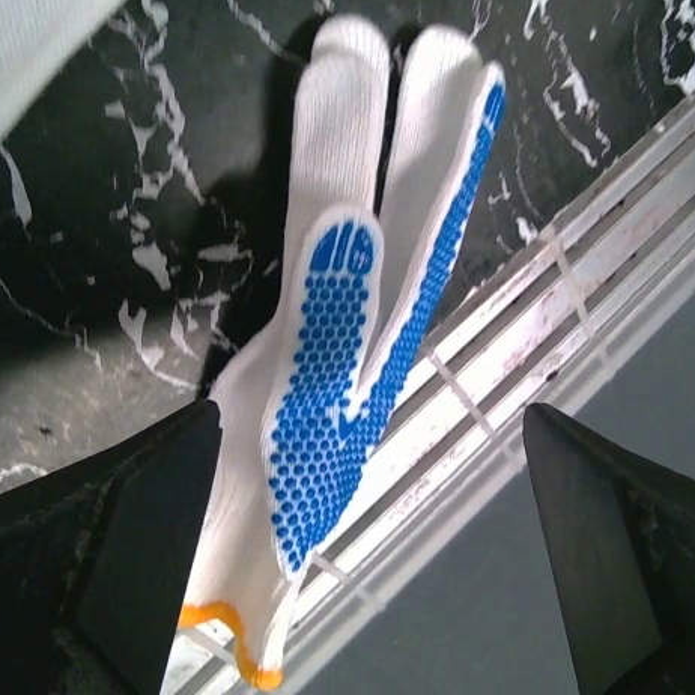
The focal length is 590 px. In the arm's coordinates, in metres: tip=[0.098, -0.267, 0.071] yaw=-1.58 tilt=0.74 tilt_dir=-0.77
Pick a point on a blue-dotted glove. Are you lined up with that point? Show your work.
Blue-dotted glove: at (342, 364)
Where the gripper would land if it went straight down: (321, 374)
Gap right in the picture ~ 0.007 m
Gap up in the picture ~ 0.001 m
Picture right, in the arm's axes = (cos(yaw), sin(yaw)) = (cos(-1.58), sin(-1.58)) = (-0.009, -1.000)
Picture up, in the arm's axes = (-sin(yaw), cos(yaw)) = (1.000, -0.009)
Move = gap right * picture right + gap up * picture up = 0.007 * (-0.009, -1.000) + 0.001 * (1.000, -0.009) = (0.001, -0.007) m
Goal = tip + move = (0.098, -0.267) + (0.001, -0.007) = (0.099, -0.274) m
Distance to move = sqrt(0.001**2 + (-0.007)**2) = 0.007 m
Lined up (within 0.02 m)? 0.007 < 0.02, so yes
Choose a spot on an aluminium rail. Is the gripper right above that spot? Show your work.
Aluminium rail: at (611, 261)
Where the gripper would land if it went straight down: (321, 374)
Gap right in the picture ~ 0.163 m
Gap up in the picture ~ 0.007 m
Picture right, in the arm's axes = (cos(yaw), sin(yaw)) = (cos(-1.58), sin(-1.58)) = (-0.009, -1.000)
Picture up, in the arm's axes = (-sin(yaw), cos(yaw)) = (1.000, -0.009)
Move = gap right * picture right + gap up * picture up = 0.163 * (-0.009, -1.000) + 0.007 * (1.000, -0.009) = (0.006, -0.163) m
Goal = tip + move = (0.098, -0.267) + (0.006, -0.163) = (0.104, -0.430) m
Distance to move = sqrt(0.006**2 + (-0.163)**2) = 0.163 m
Lined up (within 0.02 m)? 0.163 >= 0.02, so no
